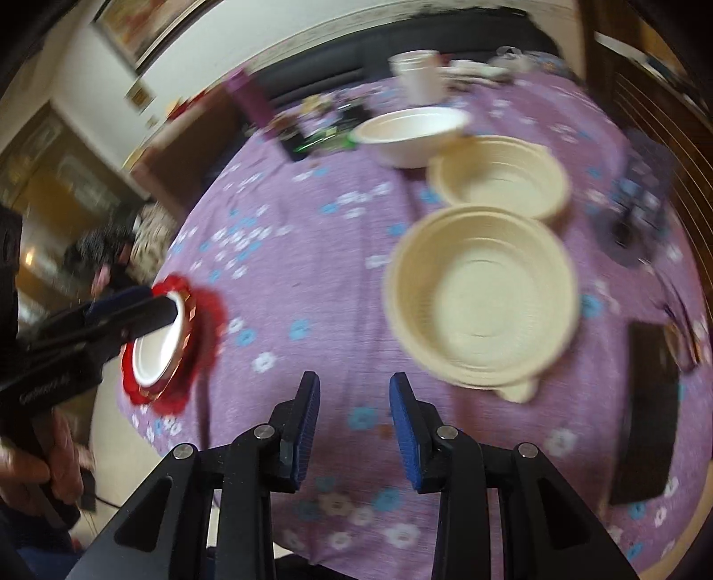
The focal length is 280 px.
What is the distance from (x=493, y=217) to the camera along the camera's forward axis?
198 mm

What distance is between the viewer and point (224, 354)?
30.2 cm

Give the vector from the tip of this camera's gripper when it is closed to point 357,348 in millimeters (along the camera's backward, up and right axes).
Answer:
(-119, -1, 4)

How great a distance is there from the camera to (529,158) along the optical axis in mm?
231

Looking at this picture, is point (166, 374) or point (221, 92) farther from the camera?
point (221, 92)

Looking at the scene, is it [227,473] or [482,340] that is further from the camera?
[482,340]

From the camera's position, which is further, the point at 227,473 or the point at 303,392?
the point at 303,392

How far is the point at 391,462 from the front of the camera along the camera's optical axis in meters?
0.187

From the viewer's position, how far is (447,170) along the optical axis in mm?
262

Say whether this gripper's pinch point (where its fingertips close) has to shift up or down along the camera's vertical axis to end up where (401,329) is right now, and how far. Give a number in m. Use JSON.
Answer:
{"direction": "up", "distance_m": 0.021}

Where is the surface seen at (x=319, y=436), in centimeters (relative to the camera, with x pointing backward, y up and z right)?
(-22.0, -11.2, -2.9)

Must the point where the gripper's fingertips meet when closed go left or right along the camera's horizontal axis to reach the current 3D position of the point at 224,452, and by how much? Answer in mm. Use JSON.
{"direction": "left", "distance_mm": 42}

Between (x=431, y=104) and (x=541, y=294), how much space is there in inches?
17.29

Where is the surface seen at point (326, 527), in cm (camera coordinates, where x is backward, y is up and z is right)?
(-17.2, -18.1, -2.1)

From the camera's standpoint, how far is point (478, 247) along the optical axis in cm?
22.7

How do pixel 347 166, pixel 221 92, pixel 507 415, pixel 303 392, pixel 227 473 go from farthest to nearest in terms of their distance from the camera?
pixel 221 92
pixel 347 166
pixel 507 415
pixel 303 392
pixel 227 473

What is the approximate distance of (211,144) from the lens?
1305mm

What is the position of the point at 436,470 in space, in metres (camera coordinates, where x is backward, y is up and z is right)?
(-0.067, -0.047, 0.025)

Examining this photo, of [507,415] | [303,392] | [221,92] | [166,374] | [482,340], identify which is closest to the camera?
[303,392]

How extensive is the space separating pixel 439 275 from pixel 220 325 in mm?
272

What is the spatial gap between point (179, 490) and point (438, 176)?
30.2 cm

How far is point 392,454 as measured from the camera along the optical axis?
191mm

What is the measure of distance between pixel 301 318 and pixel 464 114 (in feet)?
1.055

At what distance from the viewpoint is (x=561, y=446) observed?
0.143 m

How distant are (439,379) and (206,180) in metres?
1.626

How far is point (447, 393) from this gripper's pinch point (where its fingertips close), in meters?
0.106

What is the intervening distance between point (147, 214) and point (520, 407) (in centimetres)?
299.3
